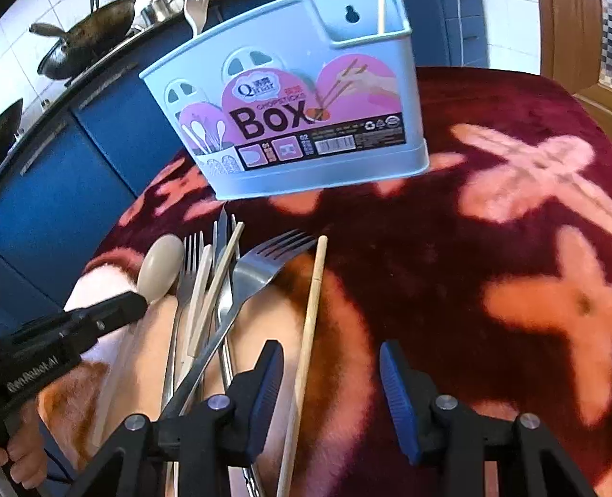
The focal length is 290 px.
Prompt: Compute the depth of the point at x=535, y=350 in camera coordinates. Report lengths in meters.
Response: 0.091 m

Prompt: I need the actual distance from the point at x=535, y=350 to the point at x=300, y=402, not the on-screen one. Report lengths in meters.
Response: 0.107 m

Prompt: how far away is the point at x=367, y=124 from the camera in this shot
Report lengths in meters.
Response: 0.175 m

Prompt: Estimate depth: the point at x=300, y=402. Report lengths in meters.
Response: 0.116 m

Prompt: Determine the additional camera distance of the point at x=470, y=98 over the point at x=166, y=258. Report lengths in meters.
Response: 0.070 m

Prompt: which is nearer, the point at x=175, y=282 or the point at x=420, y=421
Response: the point at x=420, y=421

